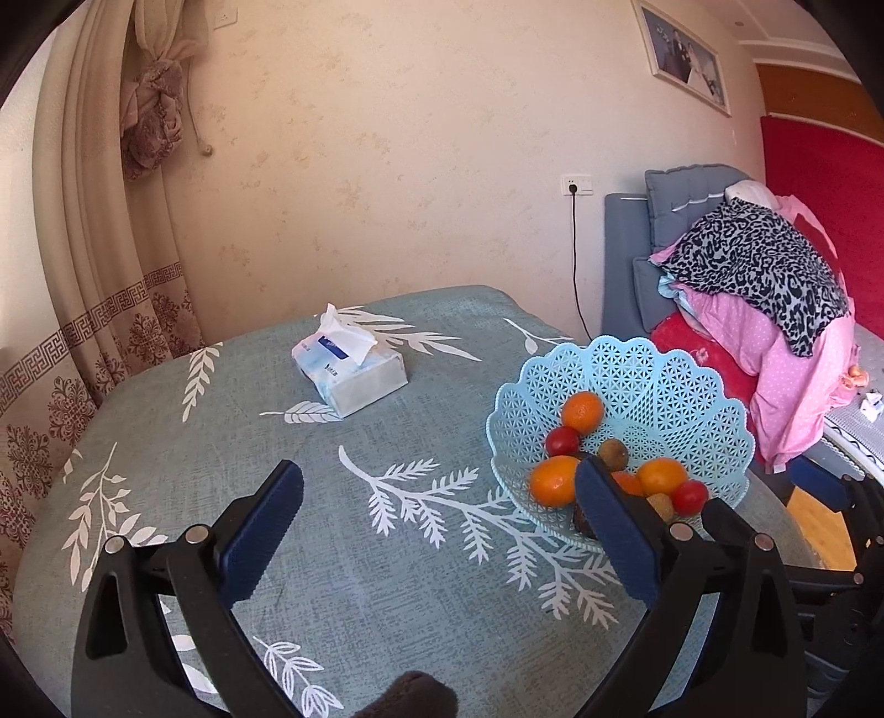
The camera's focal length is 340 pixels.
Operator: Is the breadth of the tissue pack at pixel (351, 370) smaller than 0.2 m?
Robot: yes
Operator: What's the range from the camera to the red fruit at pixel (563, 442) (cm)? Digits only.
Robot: 25.6
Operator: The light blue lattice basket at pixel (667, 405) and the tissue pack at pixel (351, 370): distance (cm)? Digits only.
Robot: 31.3
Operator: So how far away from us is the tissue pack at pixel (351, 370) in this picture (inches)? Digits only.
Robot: 13.4
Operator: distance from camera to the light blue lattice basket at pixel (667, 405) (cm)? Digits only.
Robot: 26.3
